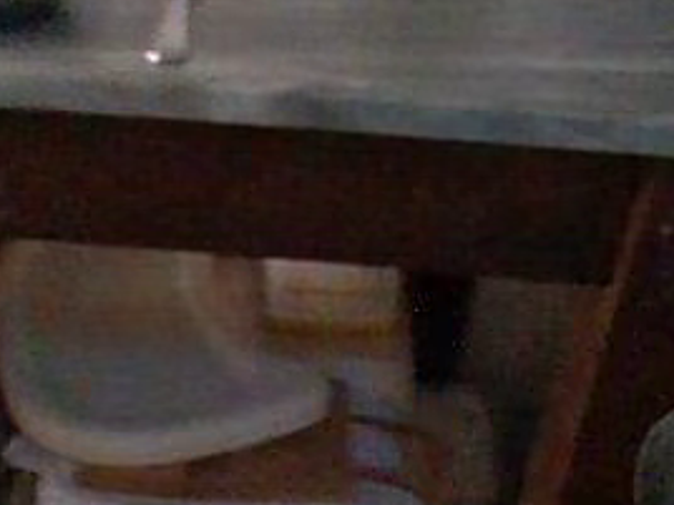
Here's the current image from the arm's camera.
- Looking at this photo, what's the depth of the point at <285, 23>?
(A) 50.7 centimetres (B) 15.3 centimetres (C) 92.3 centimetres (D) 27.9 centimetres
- (A)
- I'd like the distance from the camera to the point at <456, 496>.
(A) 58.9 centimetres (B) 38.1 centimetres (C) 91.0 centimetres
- (C)
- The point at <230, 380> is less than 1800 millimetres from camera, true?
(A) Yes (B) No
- (A)
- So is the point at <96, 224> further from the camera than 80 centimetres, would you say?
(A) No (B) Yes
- (A)
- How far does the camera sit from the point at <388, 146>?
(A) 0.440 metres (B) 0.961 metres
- (A)
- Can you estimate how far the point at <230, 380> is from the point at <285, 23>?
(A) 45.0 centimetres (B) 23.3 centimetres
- (A)
